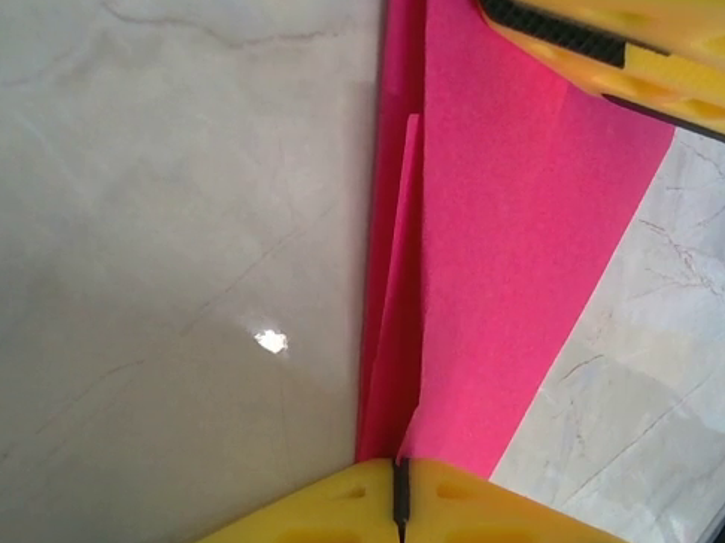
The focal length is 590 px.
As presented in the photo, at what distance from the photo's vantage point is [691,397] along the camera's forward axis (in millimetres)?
198

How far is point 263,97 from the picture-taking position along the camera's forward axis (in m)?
0.07

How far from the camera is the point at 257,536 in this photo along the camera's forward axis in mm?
69

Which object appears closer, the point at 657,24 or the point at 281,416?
the point at 657,24

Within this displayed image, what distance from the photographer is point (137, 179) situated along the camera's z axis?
0.06 metres

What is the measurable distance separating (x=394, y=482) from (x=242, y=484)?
0.02 m

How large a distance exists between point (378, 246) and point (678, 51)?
4.3 cm

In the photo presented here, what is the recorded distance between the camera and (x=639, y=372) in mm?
159

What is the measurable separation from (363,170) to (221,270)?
0.076ft

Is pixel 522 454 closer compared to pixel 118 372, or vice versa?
pixel 118 372

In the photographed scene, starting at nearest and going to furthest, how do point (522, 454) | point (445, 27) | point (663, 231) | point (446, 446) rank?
point (445, 27) < point (446, 446) < point (522, 454) < point (663, 231)

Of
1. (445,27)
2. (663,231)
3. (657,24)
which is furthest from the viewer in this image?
(663,231)

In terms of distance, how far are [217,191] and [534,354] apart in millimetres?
77

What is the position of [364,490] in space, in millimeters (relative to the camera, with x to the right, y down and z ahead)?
(0, 30, 80)

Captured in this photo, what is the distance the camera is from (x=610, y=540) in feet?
0.21

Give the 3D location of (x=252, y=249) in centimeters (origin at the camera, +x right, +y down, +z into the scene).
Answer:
(-1.3, -0.3, 6.9)

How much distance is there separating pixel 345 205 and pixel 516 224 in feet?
0.13

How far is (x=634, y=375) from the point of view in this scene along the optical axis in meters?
0.16

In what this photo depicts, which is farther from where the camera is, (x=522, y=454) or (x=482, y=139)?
(x=522, y=454)

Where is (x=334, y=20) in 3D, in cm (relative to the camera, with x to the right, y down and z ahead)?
(-0.3, -3.0, 6.9)

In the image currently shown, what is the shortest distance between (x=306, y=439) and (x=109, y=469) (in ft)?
0.09

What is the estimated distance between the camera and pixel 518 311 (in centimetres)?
10.9

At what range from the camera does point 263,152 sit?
0.07m
